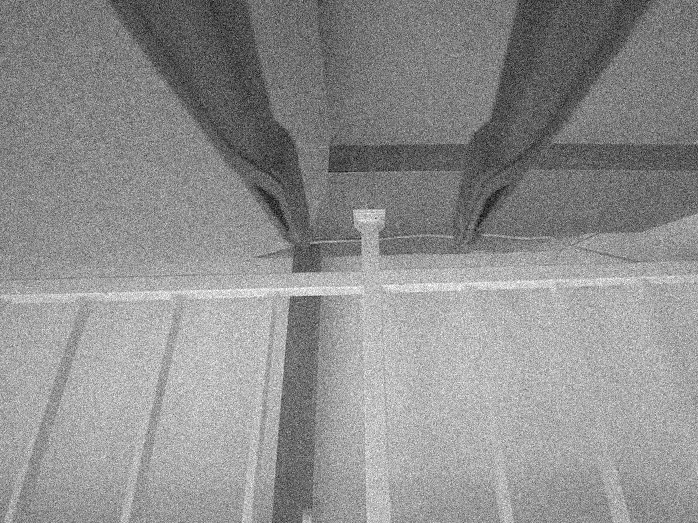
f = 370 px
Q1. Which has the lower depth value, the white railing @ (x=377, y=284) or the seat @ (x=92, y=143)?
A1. The seat

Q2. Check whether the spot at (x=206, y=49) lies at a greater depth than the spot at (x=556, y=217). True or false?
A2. False

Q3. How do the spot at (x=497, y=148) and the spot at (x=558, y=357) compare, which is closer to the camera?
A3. The spot at (x=497, y=148)

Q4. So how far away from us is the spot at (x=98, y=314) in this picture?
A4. 99.0 centimetres

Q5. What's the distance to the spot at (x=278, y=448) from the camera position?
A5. 77.3 centimetres

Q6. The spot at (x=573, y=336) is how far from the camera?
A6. 65.1 centimetres

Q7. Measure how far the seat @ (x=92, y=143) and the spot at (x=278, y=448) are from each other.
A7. 68.3 centimetres

